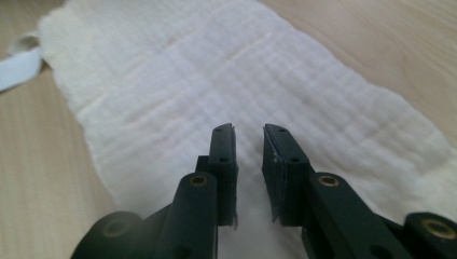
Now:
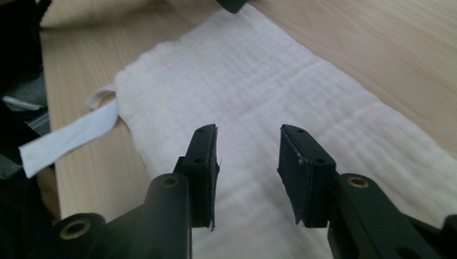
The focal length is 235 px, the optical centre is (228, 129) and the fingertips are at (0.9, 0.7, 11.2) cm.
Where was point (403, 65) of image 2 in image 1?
[353, 19]
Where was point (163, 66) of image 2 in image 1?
[91, 9]
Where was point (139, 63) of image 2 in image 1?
[65, 8]
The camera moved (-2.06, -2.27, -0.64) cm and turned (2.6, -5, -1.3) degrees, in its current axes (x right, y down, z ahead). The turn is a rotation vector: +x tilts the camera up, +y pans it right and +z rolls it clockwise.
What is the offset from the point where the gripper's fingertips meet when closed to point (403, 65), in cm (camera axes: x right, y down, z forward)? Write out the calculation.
In image 1: (353, 19)
Lens distortion: small
Without the rotation = (353, 19) rotated by (-2.6, 5, 1.3) degrees = (380, 30)
Parallax in y = 30 - 65 = -35 px
Pixels from centre = 30 - 129 = -99 px
Depth = (focal length * move down - pixels from centre * move ahead) / parallax = (235 * (-2.27) - (-99) * (-0.64)) / (-35) = (-533.45 - 63.36) / (-35) = -596.81 / (-35) = 17.1 cm
Right of the camera ~ 12.9 cm
Down from the camera ~ -4.7 cm
From the fingertips = (right, down, depth) - fingertips = (12.9, -4.7, 17.1) - (0.9, 0.7, 11.2) = (12.0, -5.4, 5.9) cm
Between the fingers? no
